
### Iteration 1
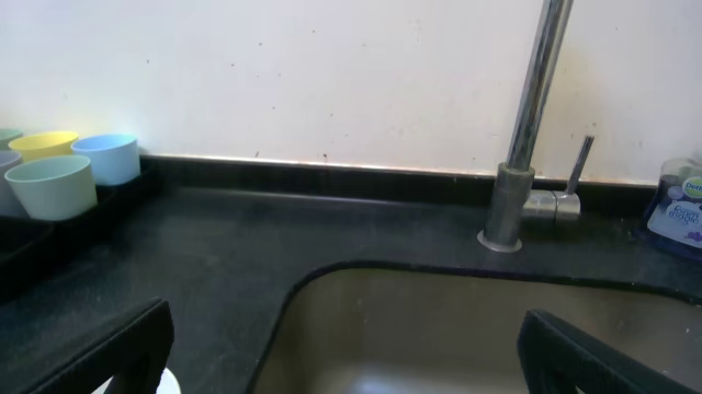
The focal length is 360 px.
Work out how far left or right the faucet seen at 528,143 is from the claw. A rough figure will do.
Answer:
Right by 18 centimeters.

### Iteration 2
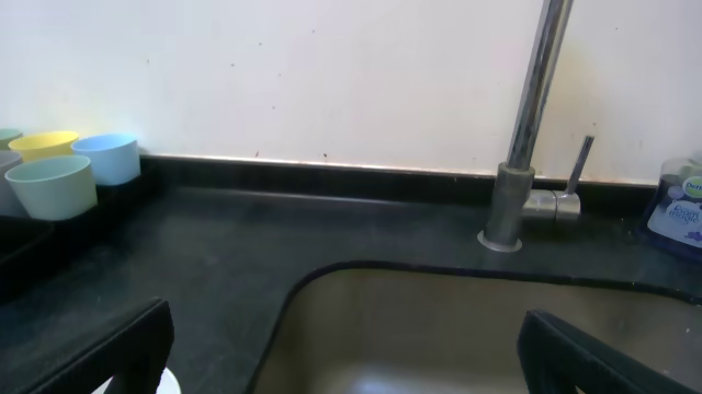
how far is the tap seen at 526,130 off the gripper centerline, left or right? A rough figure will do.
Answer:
Right by 17 centimeters.

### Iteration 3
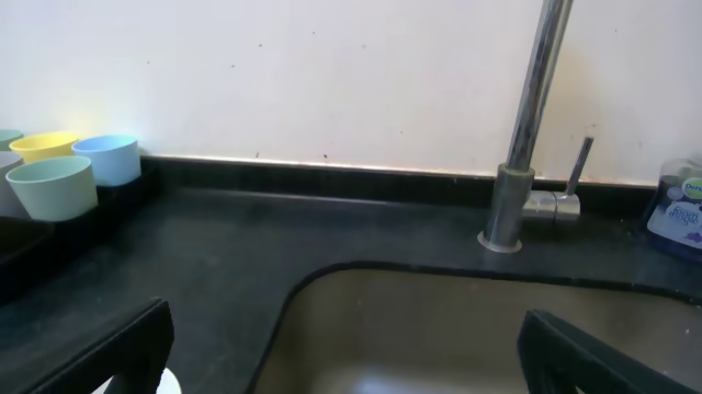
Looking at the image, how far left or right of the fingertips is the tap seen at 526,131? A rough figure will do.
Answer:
Right by 17 centimeters.
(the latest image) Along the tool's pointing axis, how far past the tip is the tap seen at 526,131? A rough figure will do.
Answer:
About 28 centimeters.
